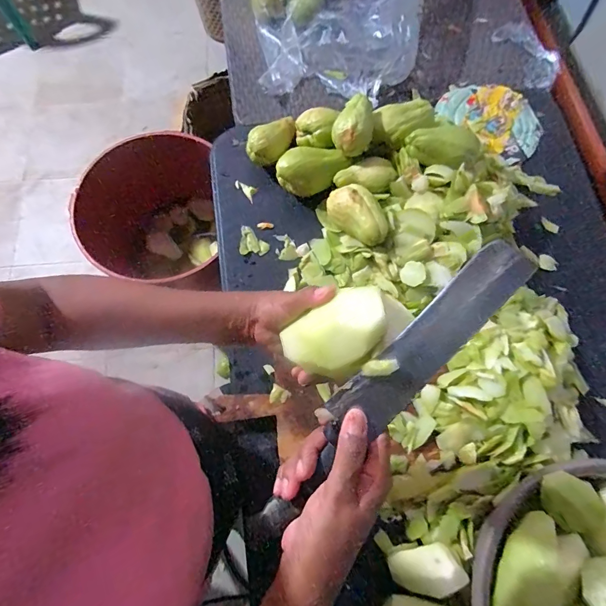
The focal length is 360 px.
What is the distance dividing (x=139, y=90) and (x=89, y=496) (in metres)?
1.954

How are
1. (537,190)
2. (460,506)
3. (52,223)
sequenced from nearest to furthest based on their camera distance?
(460,506)
(537,190)
(52,223)

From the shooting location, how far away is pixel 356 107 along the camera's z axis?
0.643 meters

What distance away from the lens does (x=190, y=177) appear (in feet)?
3.829

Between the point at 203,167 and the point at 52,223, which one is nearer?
the point at 203,167

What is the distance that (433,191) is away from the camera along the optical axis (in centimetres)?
66.1

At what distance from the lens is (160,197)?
47.01 inches

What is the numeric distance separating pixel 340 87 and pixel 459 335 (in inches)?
30.67

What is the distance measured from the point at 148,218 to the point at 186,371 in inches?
22.46

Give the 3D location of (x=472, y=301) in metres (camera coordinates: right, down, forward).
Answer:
(0.118, -0.001, 0.254)

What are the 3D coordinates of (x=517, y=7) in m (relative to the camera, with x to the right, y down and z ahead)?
(0.538, -0.741, 0.910)

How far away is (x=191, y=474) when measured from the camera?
0.357m

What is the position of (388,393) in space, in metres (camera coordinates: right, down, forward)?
(0.063, 0.067, 0.268)

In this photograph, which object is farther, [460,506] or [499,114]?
[499,114]

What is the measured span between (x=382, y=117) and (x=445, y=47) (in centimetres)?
42.2

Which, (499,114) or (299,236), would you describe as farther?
(499,114)

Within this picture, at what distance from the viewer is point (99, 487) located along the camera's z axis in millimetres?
227

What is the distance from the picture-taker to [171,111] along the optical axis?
176.0 cm

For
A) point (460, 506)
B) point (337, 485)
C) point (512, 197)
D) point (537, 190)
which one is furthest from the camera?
point (537, 190)

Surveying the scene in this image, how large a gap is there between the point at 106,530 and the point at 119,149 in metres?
1.079

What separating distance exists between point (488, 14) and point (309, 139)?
0.643 meters

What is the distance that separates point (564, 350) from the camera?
0.619 m

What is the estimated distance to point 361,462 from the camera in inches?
10.17
